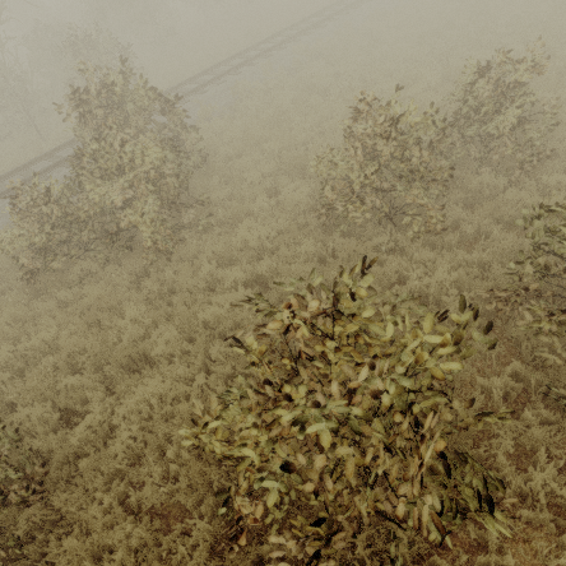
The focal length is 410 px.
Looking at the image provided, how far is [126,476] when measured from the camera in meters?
5.66

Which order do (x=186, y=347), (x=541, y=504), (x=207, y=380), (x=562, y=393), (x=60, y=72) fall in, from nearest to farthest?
(x=541, y=504) < (x=562, y=393) < (x=207, y=380) < (x=186, y=347) < (x=60, y=72)

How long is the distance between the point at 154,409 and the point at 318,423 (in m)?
4.33

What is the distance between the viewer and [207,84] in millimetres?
17502

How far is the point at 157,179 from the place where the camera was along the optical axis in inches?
372

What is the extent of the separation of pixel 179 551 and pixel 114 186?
6676mm

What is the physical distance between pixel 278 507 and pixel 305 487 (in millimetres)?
2850

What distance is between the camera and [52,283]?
9.42 m

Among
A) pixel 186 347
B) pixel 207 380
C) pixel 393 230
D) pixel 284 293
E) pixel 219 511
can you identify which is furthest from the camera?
pixel 393 230

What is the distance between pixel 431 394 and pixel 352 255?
16.0ft

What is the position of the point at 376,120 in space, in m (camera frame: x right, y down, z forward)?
(1.68, -2.90, 7.56)

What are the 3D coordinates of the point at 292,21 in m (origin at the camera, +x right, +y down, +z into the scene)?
(0.54, -15.54, 25.38)

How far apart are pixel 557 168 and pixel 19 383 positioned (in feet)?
37.3

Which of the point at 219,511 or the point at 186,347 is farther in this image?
the point at 186,347

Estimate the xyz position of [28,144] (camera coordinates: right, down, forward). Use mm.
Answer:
(-11562, -6217, 18785)

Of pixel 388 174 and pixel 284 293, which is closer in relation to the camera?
pixel 284 293

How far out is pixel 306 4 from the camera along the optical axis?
89.3ft

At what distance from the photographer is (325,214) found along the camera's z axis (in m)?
8.47

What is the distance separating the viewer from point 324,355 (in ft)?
11.7

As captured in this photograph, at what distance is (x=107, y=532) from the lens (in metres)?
4.96

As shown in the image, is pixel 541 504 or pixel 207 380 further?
pixel 207 380

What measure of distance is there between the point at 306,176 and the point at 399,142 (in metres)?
3.79

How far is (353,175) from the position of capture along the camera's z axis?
24.4ft
